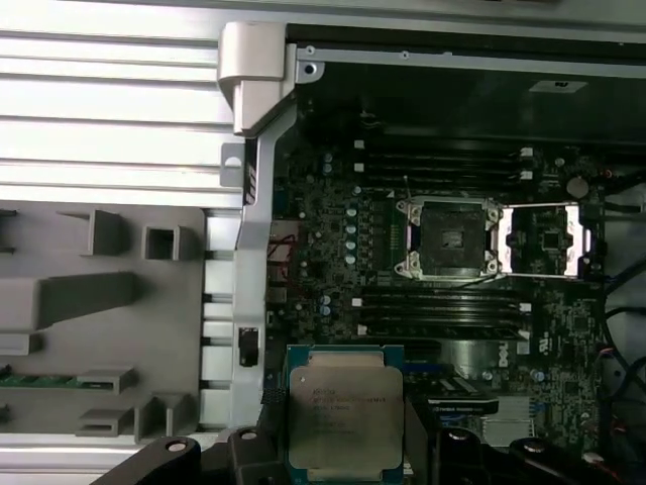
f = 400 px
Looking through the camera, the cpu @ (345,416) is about 5.9 inches away.
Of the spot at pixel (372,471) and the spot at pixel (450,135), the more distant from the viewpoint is the spot at pixel (450,135).
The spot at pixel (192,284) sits 14.4 inches from the camera.
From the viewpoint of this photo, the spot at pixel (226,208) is 14.8 inches away.
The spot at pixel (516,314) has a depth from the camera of 13.8 inches.
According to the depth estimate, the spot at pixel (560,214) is 13.4 inches from the camera.
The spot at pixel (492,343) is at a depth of 14.1 inches.
